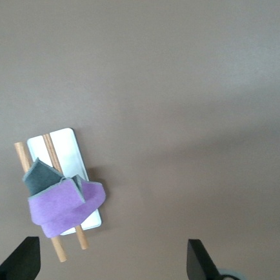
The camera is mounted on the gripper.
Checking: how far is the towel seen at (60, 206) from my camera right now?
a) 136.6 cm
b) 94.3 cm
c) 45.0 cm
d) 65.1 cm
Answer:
c
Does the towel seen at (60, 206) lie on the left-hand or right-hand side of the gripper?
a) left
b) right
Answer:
a
